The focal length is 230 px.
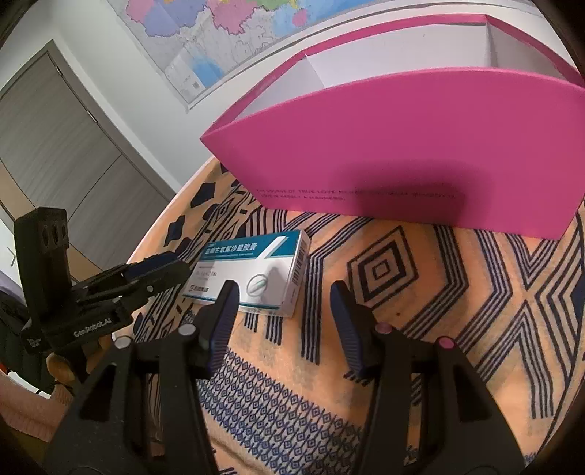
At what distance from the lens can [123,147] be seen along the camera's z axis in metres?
1.029

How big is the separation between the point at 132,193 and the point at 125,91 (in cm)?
62.1

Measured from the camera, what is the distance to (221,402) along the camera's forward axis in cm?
12.3

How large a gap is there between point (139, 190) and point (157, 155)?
0.239 metres

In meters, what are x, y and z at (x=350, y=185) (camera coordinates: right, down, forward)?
(0.045, -0.030, 0.144)

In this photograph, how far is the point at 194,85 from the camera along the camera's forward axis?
50.5cm

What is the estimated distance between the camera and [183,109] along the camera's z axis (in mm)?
629

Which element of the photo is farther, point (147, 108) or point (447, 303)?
point (147, 108)

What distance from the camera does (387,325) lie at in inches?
3.01

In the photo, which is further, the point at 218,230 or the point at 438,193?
the point at 218,230

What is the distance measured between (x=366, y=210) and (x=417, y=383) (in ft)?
0.403

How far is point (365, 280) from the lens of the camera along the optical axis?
0.136m

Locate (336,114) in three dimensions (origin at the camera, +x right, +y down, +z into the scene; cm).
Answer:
(2.7, -5.8, 10.0)

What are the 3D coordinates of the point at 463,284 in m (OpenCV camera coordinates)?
(0.103, 0.032, 0.096)

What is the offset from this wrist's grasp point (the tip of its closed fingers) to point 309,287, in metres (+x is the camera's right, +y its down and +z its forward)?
(0.017, 0.004, 0.026)

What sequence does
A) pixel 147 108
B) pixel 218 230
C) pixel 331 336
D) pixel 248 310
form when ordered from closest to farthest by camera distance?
pixel 331 336, pixel 248 310, pixel 218 230, pixel 147 108

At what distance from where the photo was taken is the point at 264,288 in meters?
0.151

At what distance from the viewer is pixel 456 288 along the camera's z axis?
0.318 feet

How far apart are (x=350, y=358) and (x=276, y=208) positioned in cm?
17.8

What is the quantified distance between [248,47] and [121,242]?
123.2cm

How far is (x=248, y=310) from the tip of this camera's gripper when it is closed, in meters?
0.044

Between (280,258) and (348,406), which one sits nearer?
(348,406)

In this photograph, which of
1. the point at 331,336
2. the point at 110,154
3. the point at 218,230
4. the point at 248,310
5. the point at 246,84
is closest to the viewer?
the point at 331,336

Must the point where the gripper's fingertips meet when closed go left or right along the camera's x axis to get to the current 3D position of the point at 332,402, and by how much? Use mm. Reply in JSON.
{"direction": "right", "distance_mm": 26}

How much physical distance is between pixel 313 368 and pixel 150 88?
0.931 metres

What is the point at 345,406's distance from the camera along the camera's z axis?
0.090 m

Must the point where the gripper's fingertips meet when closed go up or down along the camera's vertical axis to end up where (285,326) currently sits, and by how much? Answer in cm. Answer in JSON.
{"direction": "down", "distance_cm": 3.0}
